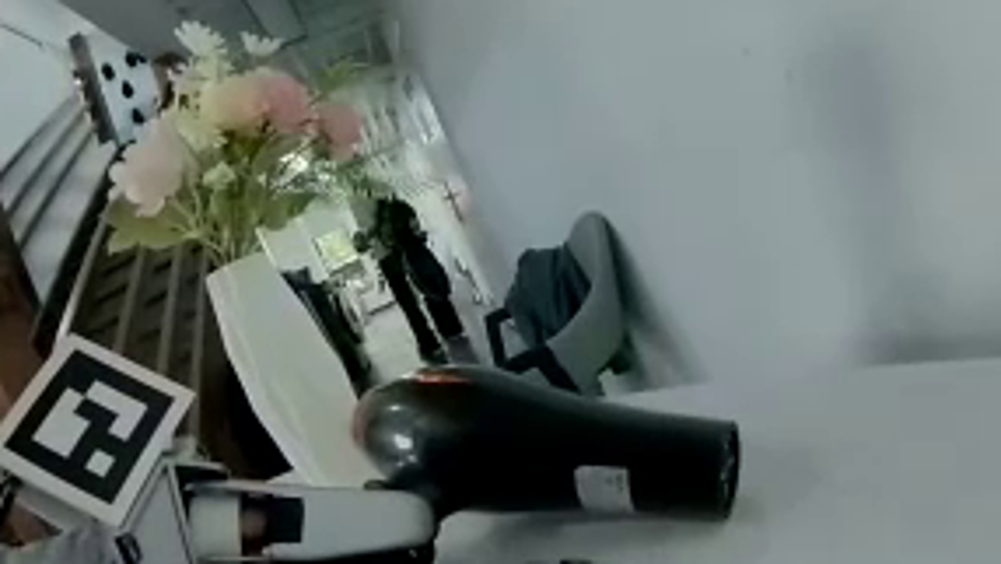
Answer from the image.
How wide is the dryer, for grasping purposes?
~62 millimeters.

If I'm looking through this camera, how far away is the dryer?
~249 millimeters.

